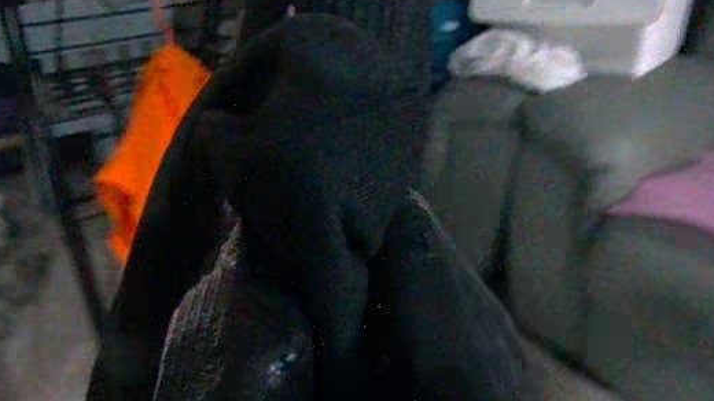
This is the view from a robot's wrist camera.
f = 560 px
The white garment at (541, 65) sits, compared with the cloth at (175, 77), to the right in the photo.
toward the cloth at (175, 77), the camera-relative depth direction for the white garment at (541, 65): closer
